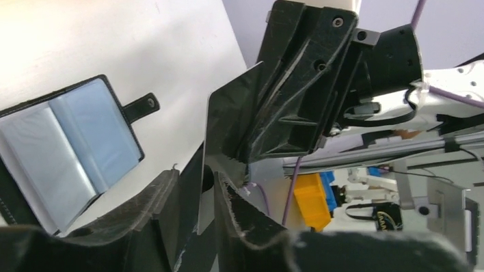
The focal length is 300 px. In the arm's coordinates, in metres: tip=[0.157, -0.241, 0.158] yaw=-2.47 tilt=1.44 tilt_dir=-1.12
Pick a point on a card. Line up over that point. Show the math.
Card: at (227, 122)
Where the gripper would land: (34, 205)
Gap right in the picture ≈ 0.017 m
Gap up in the picture ≈ 0.036 m
Picture right, in the arm's axes = (cos(yaw), sin(yaw)) = (cos(-2.47), sin(-2.47)) = (-0.783, -0.622)
Picture up, in the arm's axes = (-sin(yaw), cos(yaw)) = (0.622, -0.783)
Move = gap right × picture right + gap up × picture up = 0.017 × (-0.783, -0.622) + 0.036 × (0.622, -0.783) = (0.009, -0.039) m
Target = tip + move = (0.157, -0.241) + (0.009, -0.039) = (0.166, -0.280) m
Distance to move = √(0.009² + (-0.039)²) = 0.040 m
Lined up to begin with (within 0.02 m)? 0.040 ≥ 0.02, so no
